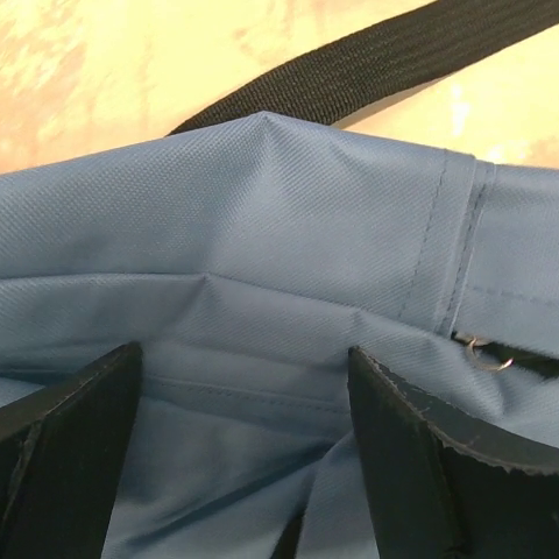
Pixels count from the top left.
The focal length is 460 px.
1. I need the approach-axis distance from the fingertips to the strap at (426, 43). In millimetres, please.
96
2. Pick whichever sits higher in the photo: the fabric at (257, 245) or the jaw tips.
The fabric at (257, 245).
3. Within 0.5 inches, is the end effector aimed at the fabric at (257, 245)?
Nope.
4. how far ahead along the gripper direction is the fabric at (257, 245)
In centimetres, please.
2.4
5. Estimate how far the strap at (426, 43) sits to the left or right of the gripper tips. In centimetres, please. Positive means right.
6.8
